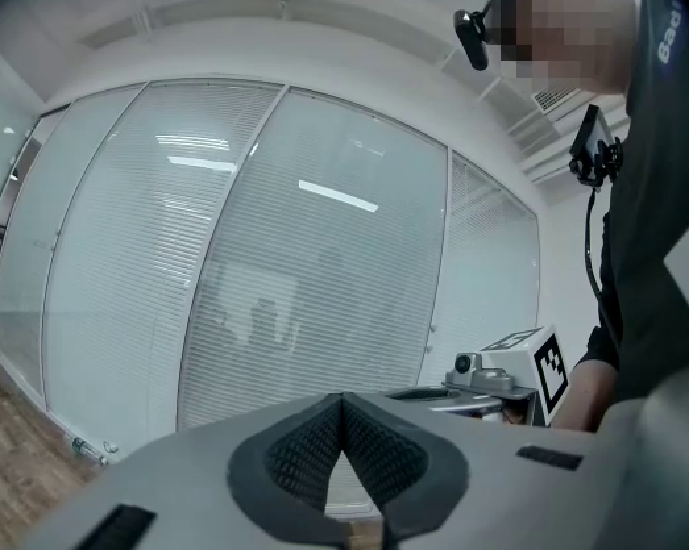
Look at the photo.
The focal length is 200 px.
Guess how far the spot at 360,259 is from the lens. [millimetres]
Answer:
938 mm
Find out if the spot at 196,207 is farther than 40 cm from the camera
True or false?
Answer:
true
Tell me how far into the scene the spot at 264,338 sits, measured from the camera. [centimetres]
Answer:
78.0 cm
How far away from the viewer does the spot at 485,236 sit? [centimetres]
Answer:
123.9 cm
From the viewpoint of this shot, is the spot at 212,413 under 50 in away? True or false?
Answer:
true
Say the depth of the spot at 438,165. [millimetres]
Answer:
1204 mm
